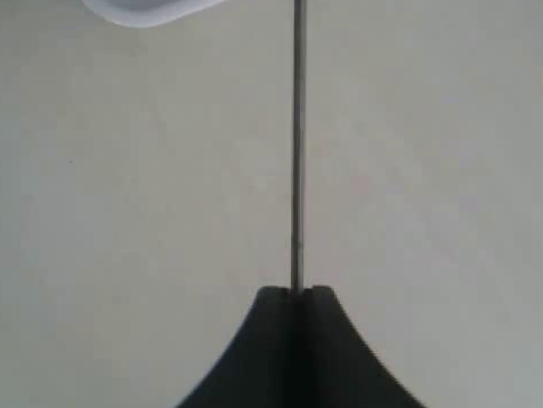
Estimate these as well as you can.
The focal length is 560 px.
1. Camera distance of pixel [537, 404] (cm)? Tell me briefly.
Approximately 24.2 centimetres.
2. From where this photo was taken, how far away is pixel [134, 159] (cm)? Tell me briefly.
The camera is 24.8 centimetres from pixel [134, 159].
3. Camera-to-pixel [121, 133] range (cm)? Tell me briefly.
Its depth is about 24.7 centimetres.
4. Would pixel [104, 117] be more than 50 centimetres from the camera in this shot? Write 1 for yes and 0 for no.
0
5. In the actual world, pixel [134, 159] is how far from pixel [121, 133] (cm)? Tell me briefly.
Just about 1.3 centimetres.
6. What is the depth value of pixel [282, 113] (cm)? Tell me briefly.
I'd say 24.0 centimetres.
